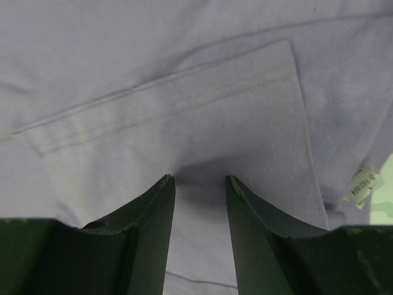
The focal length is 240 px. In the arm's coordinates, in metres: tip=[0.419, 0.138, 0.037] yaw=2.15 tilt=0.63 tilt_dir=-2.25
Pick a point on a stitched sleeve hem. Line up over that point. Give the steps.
Stitched sleeve hem: pixel (184, 101)
Spot straight below the gripper: (207, 166)
Gap right in the picture ~ -0.015 m
Gap up in the picture ~ 0.046 m
Picture right, in the arm's axes = (cos(yaw), sin(yaw)) = (cos(2.15), sin(2.15)) = (-0.547, 0.837)
Picture up, in the arm's axes = (-sin(yaw), cos(yaw)) = (-0.837, -0.547)
Move = gap right * picture right + gap up * picture up = -0.015 * (-0.547, 0.837) + 0.046 * (-0.837, -0.547) = (-0.030, -0.038) m
Goal = tip + move = (0.419, 0.138) + (-0.030, -0.038) = (0.389, 0.100) m
Length of the move = sqrt((-0.030)**2 + (-0.038)**2) = 0.048 m
Already lined up (within 0.02 m)? 0.048 >= 0.02, so no
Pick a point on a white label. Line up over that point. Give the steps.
White label: pixel (362, 187)
Spot straight below the gripper: (207, 166)
Gap right in the picture ~ 0.104 m
Gap up in the picture ~ -0.008 m
Picture right, in the arm's axes = (cos(yaw), sin(yaw)) = (cos(2.15), sin(2.15)) = (-0.547, 0.837)
Picture up, in the arm's axes = (-sin(yaw), cos(yaw)) = (-0.837, -0.547)
Move = gap right * picture right + gap up * picture up = 0.104 * (-0.547, 0.837) + (-0.008) * (-0.837, -0.547) = (-0.050, 0.091) m
Goal = tip + move = (0.419, 0.138) + (-0.050, 0.091) = (0.369, 0.229) m
Length of the move = sqrt((-0.050)**2 + 0.091**2) = 0.104 m
Already lined up (within 0.02 m)? 0.104 >= 0.02, so no
